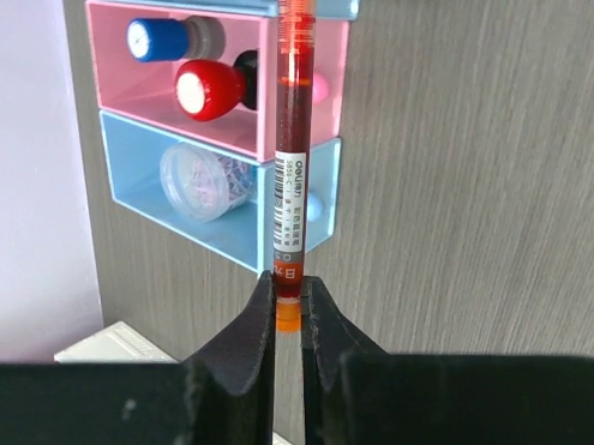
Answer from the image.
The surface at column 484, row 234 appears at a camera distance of 27 cm.
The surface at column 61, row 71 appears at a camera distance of 49 cm.
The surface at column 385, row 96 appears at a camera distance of 28 cm.
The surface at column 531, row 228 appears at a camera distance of 25 cm.
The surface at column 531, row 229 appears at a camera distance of 25 cm.
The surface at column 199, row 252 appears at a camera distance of 45 cm.
